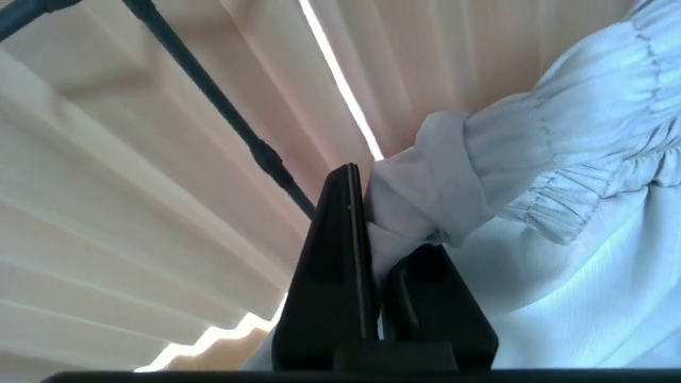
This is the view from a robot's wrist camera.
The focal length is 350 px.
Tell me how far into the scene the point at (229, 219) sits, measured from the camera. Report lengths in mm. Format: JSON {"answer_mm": 826}
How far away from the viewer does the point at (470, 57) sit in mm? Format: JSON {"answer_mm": 717}
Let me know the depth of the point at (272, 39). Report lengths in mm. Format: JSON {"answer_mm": 584}
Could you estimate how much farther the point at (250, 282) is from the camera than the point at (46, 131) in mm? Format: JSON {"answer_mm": 534}
